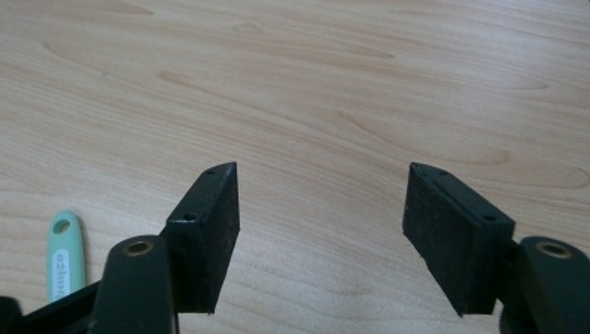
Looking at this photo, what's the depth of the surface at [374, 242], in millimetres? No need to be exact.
155
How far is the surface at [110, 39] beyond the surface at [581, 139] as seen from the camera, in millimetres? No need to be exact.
40
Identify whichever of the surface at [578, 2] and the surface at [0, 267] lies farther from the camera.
surface at [578, 2]
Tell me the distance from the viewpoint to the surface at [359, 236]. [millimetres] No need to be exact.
156
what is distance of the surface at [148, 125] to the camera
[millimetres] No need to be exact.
188
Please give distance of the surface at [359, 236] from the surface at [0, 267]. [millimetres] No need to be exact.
168
